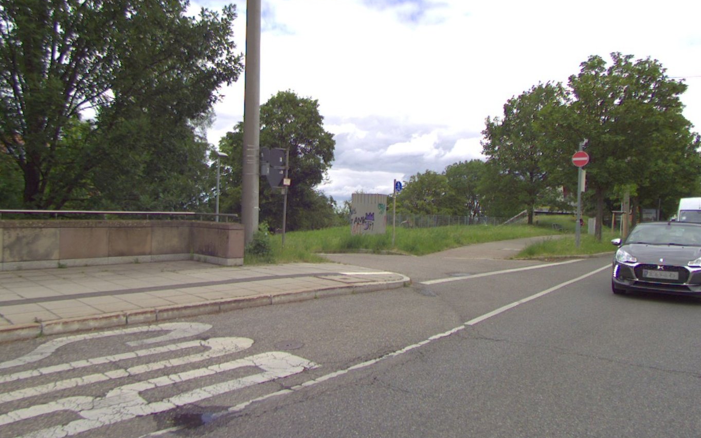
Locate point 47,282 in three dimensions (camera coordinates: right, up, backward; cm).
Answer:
(-477, -97, -755)

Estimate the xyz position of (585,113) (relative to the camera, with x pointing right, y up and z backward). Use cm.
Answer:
(1055, 465, -2468)

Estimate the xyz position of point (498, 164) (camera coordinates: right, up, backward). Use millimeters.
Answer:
(13742, 4936, -50129)

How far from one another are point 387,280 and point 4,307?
6542mm

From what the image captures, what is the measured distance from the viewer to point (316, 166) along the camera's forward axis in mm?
44460

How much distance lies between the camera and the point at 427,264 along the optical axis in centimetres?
1481

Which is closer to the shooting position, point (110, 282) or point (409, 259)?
point (110, 282)

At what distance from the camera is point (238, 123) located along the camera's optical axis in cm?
4723

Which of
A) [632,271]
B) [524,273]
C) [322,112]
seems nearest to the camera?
[632,271]

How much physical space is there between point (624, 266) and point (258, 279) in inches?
277

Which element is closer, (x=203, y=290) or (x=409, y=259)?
(x=203, y=290)

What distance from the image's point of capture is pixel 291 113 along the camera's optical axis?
45.4 metres

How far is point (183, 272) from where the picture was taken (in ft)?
30.9

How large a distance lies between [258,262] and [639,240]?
789 cm

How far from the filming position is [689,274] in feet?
32.7

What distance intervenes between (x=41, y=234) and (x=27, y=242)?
303 mm

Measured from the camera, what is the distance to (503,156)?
48306mm

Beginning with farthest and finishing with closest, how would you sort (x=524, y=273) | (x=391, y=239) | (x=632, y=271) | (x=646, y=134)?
(x=646, y=134), (x=391, y=239), (x=524, y=273), (x=632, y=271)

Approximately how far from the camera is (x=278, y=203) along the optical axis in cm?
4577

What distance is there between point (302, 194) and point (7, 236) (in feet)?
131

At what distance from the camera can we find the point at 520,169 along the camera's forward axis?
51.1 m

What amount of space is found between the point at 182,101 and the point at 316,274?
6391mm

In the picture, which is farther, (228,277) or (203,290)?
(228,277)
